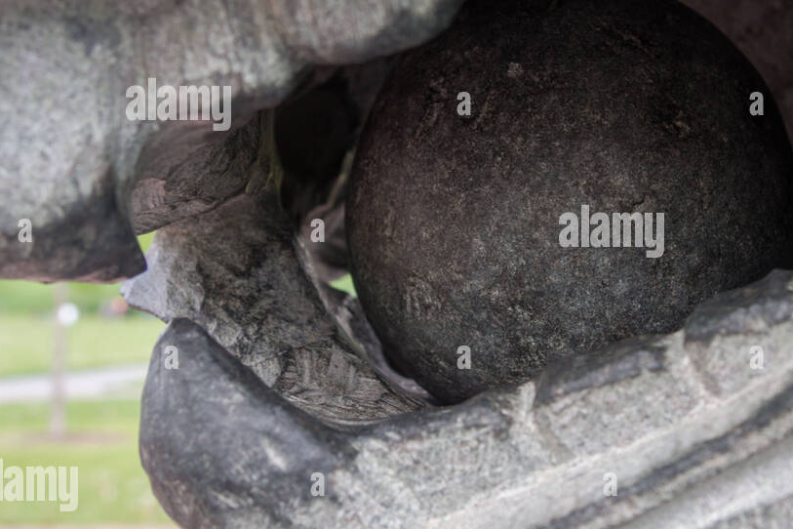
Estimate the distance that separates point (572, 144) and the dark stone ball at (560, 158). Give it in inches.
about 0.2 in

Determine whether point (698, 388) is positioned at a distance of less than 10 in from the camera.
no

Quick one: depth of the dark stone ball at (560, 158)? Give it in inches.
about 21.4 in

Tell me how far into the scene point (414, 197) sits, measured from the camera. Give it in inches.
about 21.9 in

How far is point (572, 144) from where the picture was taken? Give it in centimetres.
about 54.6 cm

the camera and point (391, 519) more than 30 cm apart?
yes

